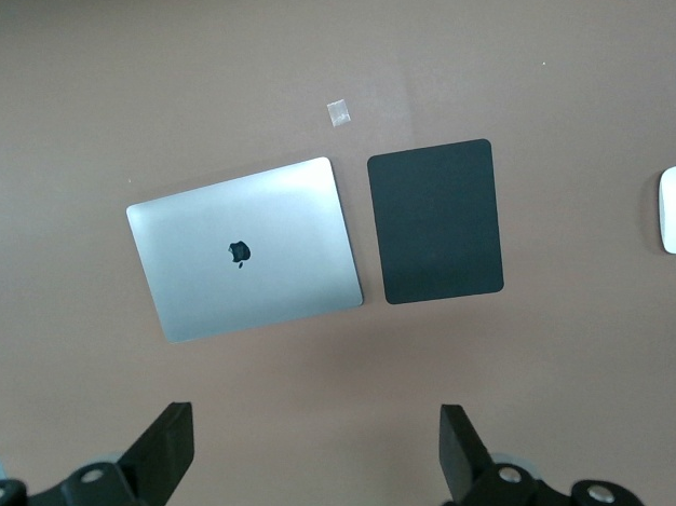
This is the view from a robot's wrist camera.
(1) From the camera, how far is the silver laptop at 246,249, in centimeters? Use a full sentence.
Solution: The distance between the lens and the silver laptop at 246,249 is 58 cm.
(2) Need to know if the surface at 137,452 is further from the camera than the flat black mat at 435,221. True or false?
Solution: false
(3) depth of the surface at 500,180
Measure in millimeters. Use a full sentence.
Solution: In camera coordinates, the surface at 500,180 has a depth of 544 mm.
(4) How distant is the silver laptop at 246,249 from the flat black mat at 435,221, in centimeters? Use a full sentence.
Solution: The direct distance between the flat black mat at 435,221 and the silver laptop at 246,249 works out to 26 cm.
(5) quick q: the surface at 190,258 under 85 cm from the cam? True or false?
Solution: true
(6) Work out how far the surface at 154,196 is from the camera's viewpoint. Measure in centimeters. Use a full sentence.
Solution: From the viewpoint of this photo, the surface at 154,196 is 60 cm away.
